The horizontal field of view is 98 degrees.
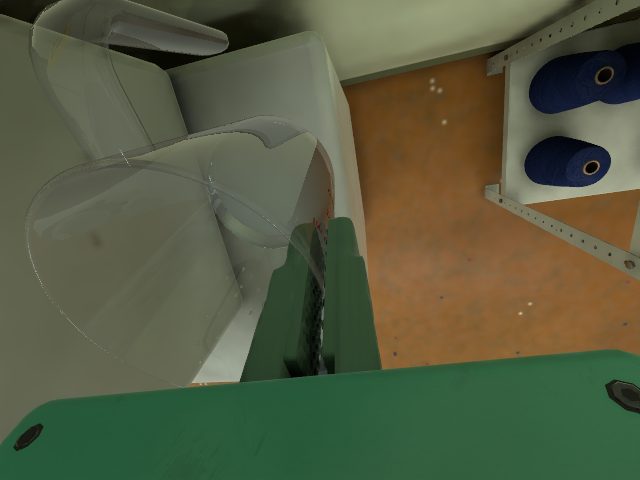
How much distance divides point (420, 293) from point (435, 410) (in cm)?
127.1

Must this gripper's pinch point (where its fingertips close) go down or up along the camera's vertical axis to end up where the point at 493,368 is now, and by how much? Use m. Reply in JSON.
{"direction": "down", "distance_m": 0.029}

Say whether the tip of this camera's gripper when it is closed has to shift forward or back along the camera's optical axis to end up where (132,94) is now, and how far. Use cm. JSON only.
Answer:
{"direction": "forward", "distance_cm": 8.9}

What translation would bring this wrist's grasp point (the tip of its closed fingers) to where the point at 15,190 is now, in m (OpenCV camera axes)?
(-0.166, -0.017, 0.002)

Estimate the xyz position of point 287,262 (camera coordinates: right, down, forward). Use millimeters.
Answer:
(-12, 8, 102)

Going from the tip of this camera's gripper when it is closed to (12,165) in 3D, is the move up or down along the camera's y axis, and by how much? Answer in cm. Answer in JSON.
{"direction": "up", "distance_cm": 3.1}

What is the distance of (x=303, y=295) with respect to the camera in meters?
0.09

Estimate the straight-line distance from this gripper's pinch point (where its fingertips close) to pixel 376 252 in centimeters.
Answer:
105.7

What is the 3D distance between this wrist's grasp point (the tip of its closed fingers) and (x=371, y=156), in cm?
96.0

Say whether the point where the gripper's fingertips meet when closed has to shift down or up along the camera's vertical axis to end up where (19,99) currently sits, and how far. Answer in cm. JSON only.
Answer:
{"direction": "up", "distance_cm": 6.9}

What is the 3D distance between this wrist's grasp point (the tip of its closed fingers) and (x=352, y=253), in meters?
0.05

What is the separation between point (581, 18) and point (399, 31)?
1.118 feet

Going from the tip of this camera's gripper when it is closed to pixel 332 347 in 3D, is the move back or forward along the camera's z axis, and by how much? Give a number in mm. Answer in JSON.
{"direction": "back", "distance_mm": 79}

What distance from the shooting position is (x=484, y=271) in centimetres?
114.4

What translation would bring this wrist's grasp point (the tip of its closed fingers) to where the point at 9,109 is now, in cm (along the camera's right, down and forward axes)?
(-17.2, -6.1, 0.4)

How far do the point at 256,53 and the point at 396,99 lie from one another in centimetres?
81.2

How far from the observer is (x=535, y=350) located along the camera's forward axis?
1247 millimetres

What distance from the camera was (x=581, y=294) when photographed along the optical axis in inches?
44.33

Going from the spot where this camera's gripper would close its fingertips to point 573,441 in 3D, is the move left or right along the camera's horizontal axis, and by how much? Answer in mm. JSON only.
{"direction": "right", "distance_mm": 26}

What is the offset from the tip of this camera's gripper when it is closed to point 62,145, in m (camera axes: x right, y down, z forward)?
(-0.166, -0.050, 0.029)
